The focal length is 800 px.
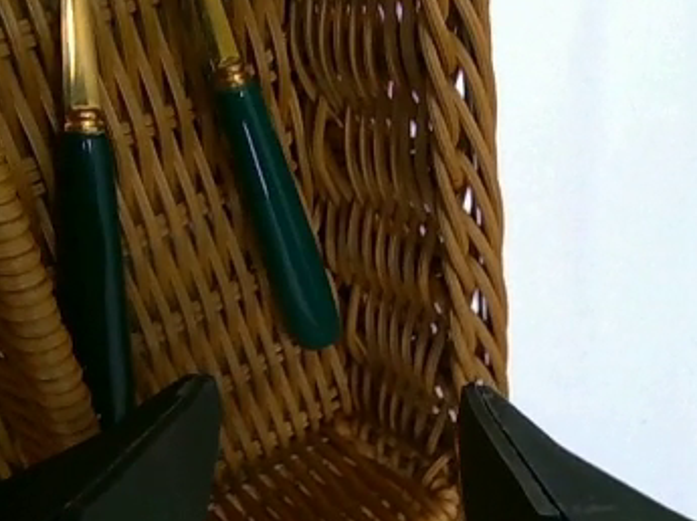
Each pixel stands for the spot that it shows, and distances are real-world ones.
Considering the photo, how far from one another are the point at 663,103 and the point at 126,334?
0.24 metres

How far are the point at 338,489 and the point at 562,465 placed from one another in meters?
0.13

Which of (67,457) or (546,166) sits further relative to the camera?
(546,166)

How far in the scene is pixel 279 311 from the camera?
8.68 inches

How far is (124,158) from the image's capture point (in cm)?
18.2

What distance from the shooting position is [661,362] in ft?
1.27

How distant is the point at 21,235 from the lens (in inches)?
4.74

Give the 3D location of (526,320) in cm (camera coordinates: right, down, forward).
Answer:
(6.9, 2.3, 30.7)

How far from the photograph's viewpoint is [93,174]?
16.9 cm

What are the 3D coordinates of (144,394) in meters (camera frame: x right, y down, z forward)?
(-0.053, 0.035, 0.205)

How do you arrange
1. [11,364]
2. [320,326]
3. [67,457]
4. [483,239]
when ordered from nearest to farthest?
[67,457] < [11,364] < [483,239] < [320,326]

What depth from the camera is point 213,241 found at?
0.668 ft

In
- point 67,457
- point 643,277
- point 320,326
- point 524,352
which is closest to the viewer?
point 67,457

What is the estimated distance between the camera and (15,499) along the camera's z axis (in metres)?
0.09

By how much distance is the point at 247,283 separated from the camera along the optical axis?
8.43 inches

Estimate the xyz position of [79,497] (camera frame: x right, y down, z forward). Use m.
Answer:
(-0.030, 0.027, 0.088)

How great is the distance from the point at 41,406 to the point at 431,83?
9.8 centimetres

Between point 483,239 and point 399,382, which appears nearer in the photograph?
point 483,239

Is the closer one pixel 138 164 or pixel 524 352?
pixel 138 164

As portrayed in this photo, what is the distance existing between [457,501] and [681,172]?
0.20 m

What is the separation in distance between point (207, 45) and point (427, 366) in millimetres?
96

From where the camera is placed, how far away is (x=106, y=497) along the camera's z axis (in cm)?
8.9

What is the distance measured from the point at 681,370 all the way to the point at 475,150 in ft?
0.93
